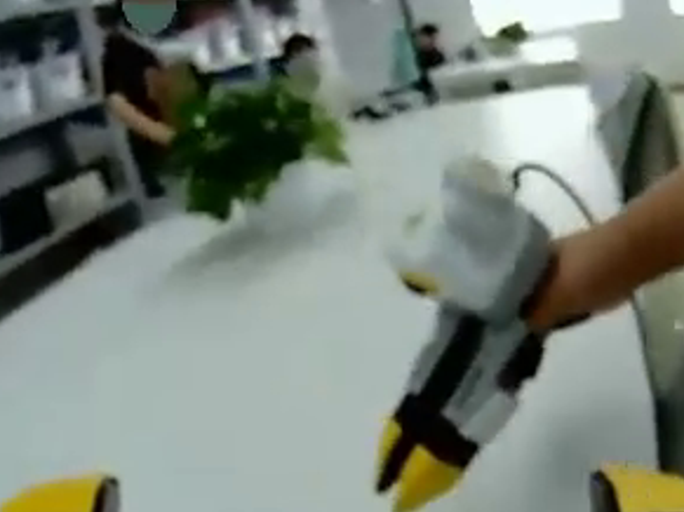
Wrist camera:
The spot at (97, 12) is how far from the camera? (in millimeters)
2270 mm
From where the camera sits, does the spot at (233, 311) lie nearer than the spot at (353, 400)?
no
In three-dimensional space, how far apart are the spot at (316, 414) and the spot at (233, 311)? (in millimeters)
287 mm
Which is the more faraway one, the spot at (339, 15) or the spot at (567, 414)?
the spot at (339, 15)
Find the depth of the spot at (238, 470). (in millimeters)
401 mm
